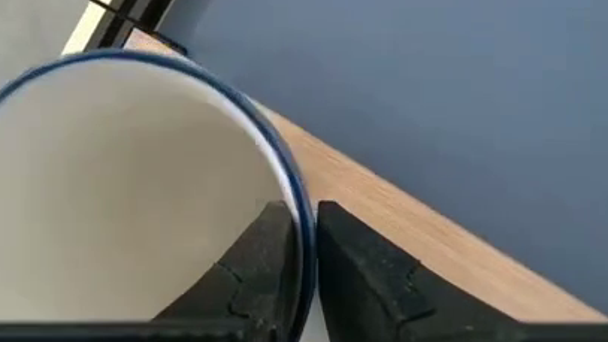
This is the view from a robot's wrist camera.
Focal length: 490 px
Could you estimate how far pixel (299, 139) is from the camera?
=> 20.5 centimeters.
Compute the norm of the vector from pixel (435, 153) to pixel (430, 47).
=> 5.1 centimeters.
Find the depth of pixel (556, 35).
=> 23.0 centimeters.
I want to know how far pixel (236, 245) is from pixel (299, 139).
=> 12.7 centimeters.
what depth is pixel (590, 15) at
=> 22.8 centimeters.
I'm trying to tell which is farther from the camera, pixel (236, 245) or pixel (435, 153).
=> Pixel (435, 153).
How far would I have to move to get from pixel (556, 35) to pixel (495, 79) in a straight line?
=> 3.3 centimeters.
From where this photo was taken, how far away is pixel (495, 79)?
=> 23.4 centimeters.
